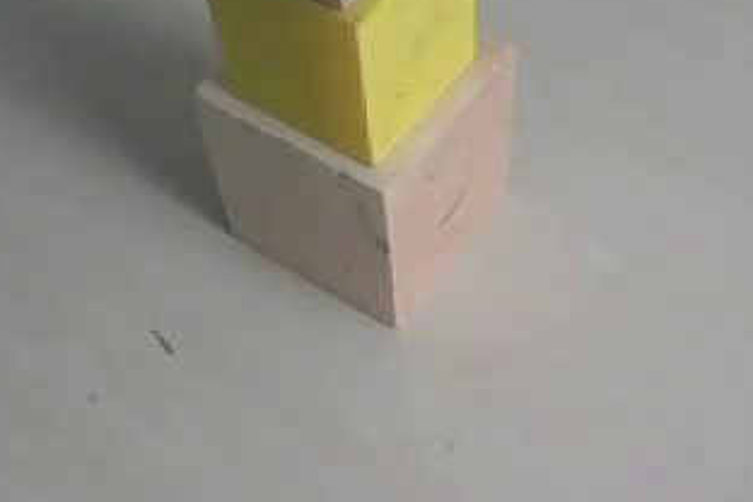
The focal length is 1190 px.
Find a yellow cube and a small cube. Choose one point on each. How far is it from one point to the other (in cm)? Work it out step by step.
Yellow cube: at (353, 76), depth ≈ 34.8 cm
Small cube: at (358, 228), depth ≈ 40.1 cm
Gap across the image ≈ 3.9 cm
Depth gap = 40.1 − 34.8 = 5.3 cm
Distance = √(gap across the image² + depth gap²) = √(3.9² + 5.3²) = 6.6 cm
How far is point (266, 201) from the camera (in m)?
0.427
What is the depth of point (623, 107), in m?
0.502
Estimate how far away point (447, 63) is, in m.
0.388
